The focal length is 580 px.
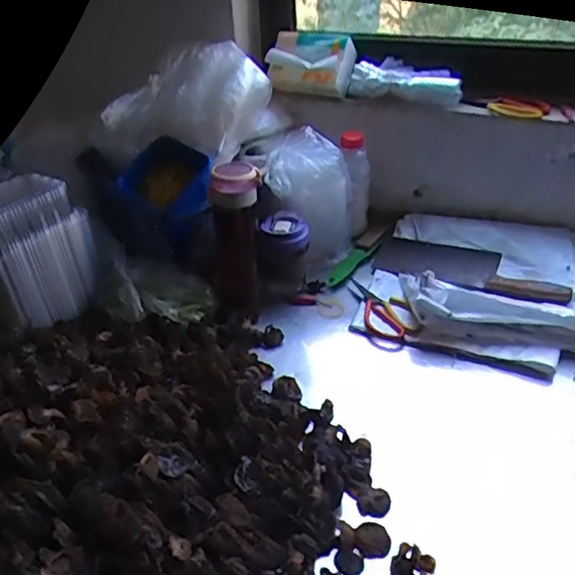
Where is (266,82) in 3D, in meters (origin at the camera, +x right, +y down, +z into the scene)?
(-0.035, -0.341, 0.956)

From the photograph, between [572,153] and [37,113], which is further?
[37,113]

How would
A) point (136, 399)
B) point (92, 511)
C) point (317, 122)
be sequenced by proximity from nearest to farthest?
1. point (92, 511)
2. point (136, 399)
3. point (317, 122)

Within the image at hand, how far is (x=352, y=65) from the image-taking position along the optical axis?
1017mm

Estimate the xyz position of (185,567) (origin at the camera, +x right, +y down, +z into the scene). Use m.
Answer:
(-0.094, 0.258, 0.529)

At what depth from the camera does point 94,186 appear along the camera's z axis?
1.06 m

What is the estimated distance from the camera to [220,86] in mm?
938

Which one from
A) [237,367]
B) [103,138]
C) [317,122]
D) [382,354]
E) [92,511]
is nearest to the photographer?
[92,511]

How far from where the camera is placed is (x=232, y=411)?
2.290 feet

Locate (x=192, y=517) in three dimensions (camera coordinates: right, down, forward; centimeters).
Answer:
(-9.5, 23.0, 57.5)

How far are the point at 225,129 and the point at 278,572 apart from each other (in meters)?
0.66

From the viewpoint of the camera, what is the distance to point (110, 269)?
3.092 feet

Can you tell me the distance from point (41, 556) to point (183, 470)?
16.6cm

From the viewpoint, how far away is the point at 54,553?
1.559ft

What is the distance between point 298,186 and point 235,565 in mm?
583

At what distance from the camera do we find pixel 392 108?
1.02 meters

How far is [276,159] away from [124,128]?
0.27 metres

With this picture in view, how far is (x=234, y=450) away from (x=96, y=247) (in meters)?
0.45

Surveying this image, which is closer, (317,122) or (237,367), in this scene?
(237,367)

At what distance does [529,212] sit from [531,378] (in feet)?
1.15

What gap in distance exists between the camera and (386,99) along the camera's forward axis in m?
1.00

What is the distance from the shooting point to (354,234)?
110.0cm

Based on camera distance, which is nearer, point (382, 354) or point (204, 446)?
point (204, 446)
